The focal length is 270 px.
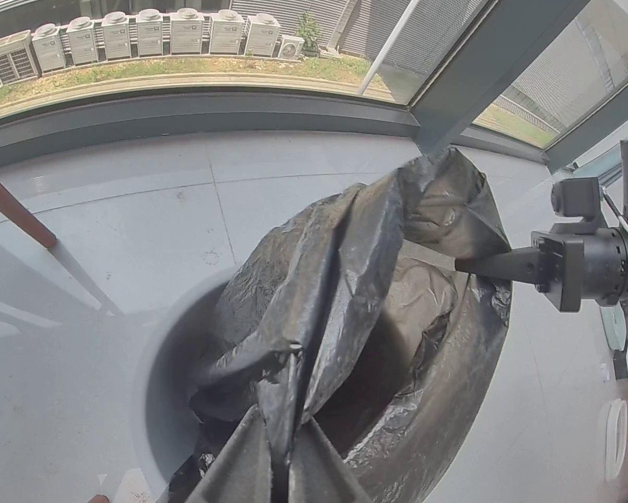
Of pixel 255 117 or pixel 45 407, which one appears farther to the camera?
pixel 255 117

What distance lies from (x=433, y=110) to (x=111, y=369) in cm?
97.7

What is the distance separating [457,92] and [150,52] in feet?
2.453

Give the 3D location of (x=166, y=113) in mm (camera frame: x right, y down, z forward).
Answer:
(-277, -275, 448)

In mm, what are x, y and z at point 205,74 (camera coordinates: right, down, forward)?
(-213, -374, 480)

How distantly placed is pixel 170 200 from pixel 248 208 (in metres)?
0.144

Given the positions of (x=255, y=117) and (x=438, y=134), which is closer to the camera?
(x=255, y=117)

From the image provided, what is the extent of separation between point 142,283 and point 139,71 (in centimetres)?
41.3

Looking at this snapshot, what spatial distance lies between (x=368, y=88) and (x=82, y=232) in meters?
0.752

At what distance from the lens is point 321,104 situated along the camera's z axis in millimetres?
631

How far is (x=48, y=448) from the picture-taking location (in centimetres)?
20.8

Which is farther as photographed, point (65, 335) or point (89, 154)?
point (89, 154)

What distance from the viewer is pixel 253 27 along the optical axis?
1.409 feet

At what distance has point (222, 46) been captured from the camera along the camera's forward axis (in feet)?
1.444

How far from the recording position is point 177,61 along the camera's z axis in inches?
16.75

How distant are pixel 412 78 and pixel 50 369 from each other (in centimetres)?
104.1

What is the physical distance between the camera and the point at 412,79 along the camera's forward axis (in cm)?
70.0

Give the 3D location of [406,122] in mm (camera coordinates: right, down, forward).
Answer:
(278, -377, 756)

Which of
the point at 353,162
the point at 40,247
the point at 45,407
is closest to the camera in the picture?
the point at 45,407

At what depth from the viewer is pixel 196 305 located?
16.6 centimetres

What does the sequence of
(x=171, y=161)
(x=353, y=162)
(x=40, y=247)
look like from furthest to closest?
(x=353, y=162)
(x=171, y=161)
(x=40, y=247)

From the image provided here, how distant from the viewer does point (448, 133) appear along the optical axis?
72.8 centimetres

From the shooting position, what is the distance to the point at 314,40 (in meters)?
0.504
